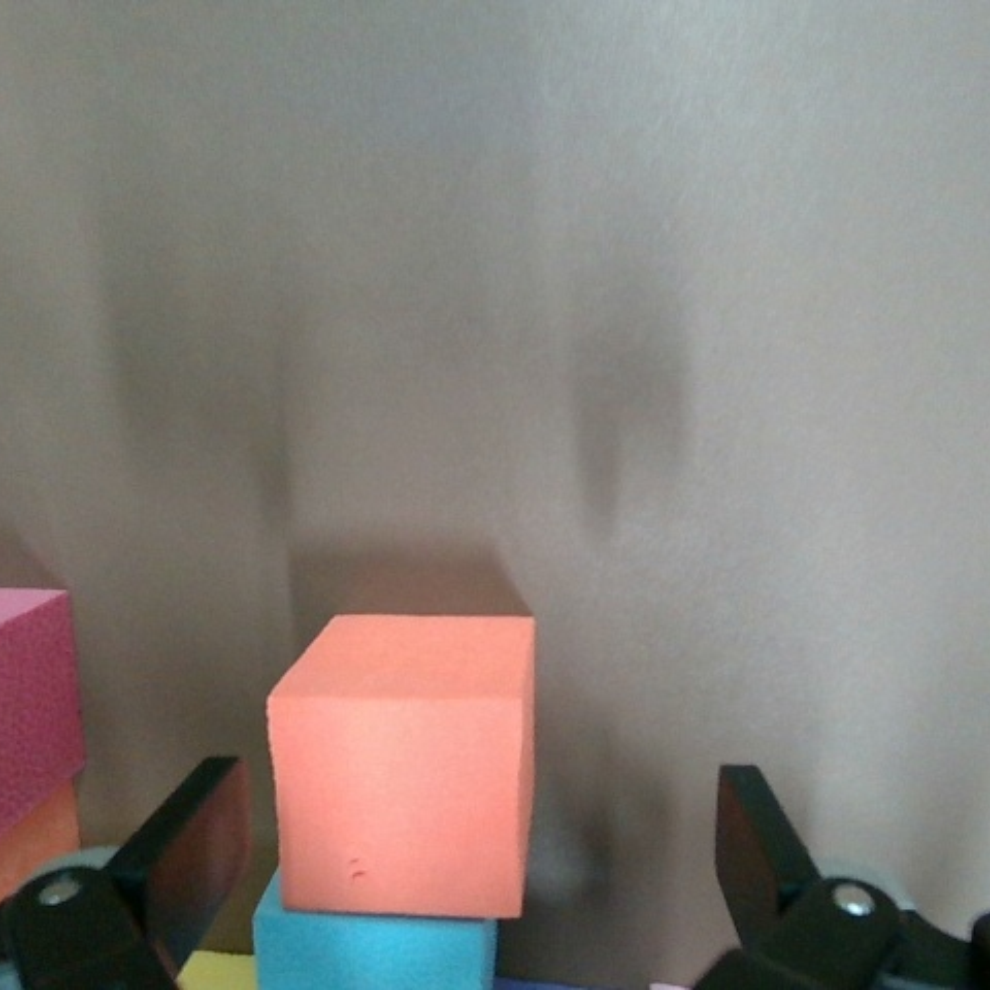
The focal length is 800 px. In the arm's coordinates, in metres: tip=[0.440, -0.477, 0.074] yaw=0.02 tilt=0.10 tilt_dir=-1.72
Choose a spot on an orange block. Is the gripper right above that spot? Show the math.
Orange block: at (405, 760)
Where the gripper would land: (492, 749)
Gap right in the image ≈ -0.021 m
Gap up in the image ≈ -0.002 m
Image right, in the arm's axes = (cos(yaw), sin(yaw)) = (cos(0.02), sin(0.02)) = (1.000, 0.020)
Image up, in the arm's axes = (-sin(yaw), cos(yaw)) = (-0.020, 1.000)
Move = gap right × image right + gap up × image up = -0.021 × (1.000, 0.020) + (-0.002) × (-0.020, 1.000) = (-0.021, -0.002) m
New position = tip + move = (0.440, -0.477) + (-0.021, -0.002) = (0.419, -0.479) m
Distance to move = √((-0.021)² + (-0.002)²) = 0.021 m
Lined up (within 0.02 m)? 0.021 ≥ 0.02, so no
